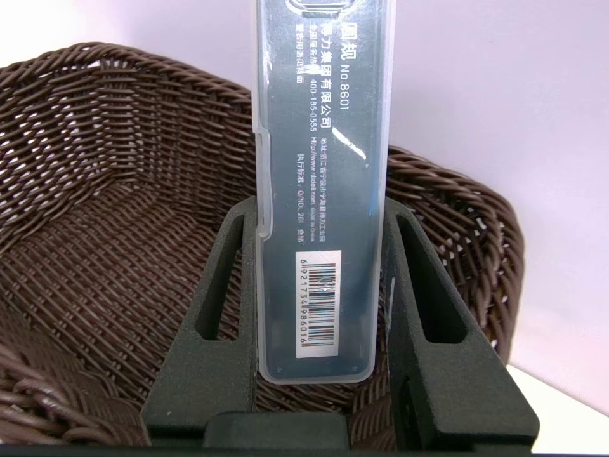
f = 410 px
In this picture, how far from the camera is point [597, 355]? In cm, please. about 24.1 centimetres
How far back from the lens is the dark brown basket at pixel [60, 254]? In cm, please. about 25.7 centimetres
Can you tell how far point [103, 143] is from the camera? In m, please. about 0.297 metres
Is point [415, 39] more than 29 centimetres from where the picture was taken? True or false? false
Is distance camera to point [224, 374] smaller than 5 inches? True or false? true
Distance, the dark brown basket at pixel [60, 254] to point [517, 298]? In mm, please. about 258 millimetres
